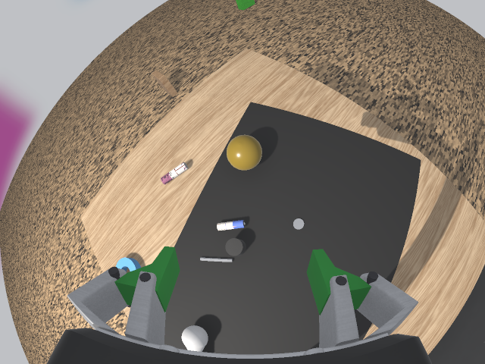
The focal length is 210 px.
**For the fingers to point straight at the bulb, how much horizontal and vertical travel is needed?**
8.4 centimetres to the left, 28.8 centimetres down.

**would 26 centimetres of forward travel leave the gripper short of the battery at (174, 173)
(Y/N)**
Y.

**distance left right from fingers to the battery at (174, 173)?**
15.3 centimetres to the left.

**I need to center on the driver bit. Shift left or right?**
Left.

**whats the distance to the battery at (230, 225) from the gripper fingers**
28.2 centimetres.

